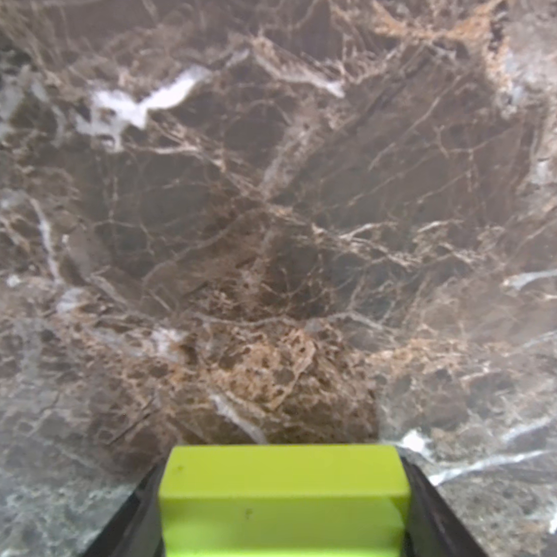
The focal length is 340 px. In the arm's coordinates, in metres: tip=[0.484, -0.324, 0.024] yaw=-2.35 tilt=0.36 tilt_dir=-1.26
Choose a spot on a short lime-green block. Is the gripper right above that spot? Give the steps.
Short lime-green block: at (280, 514)
Going straight down, the gripper lands at: (281, 485)
Gap right in the image: about -0.003 m
Gap up in the image: about 0.003 m
Image right, in the arm's axes = (cos(yaw), sin(yaw)) = (cos(-2.35), sin(-2.35)) = (-0.703, -0.711)
Image up, in the arm's axes = (-sin(yaw), cos(yaw)) = (0.711, -0.703)
Move = gap right * image right + gap up * image up = -0.003 * (-0.703, -0.711) + 0.003 * (0.711, -0.703) = (0.004, 0.000) m
Goal = tip + move = (0.484, -0.324) + (0.004, 0.000) = (0.488, -0.324) m
Distance to move = sqrt(0.004^2 + 0.000^2) = 0.004 m
Lined up (within 0.02 m)? 0.004 < 0.02, so yes
